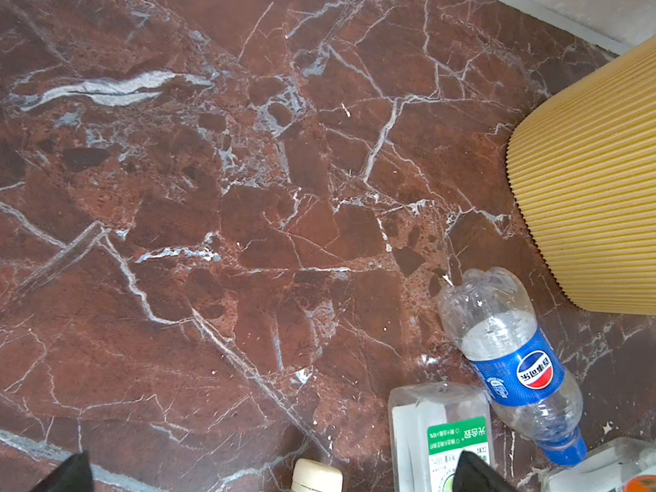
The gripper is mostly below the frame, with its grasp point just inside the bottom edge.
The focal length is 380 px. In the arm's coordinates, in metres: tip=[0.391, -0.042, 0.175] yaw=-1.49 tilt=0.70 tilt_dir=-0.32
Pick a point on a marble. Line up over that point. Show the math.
Marble: at (124, 183)
Spot straight below the gripper: (190, 388)
Error right in the picture ~ -0.048 m
Error up in the picture ~ 0.125 m
Picture right, in the arm's axes = (cos(yaw), sin(yaw)) = (cos(-1.49), sin(-1.49)) = (0.081, -0.997)
Picture up, in the arm's axes = (-sin(yaw), cos(yaw)) = (0.997, 0.081)
Move = error right * picture right + error up * picture up = -0.048 * (0.081, -0.997) + 0.125 * (0.997, 0.081) = (0.121, 0.058) m
New position = tip + move = (0.391, -0.042) + (0.121, 0.058) = (0.512, 0.016) m
Length of the move = sqrt(0.121**2 + 0.058**2) = 0.134 m
Lined up before moving (within 0.02 m)? 0.134 >= 0.02, so no
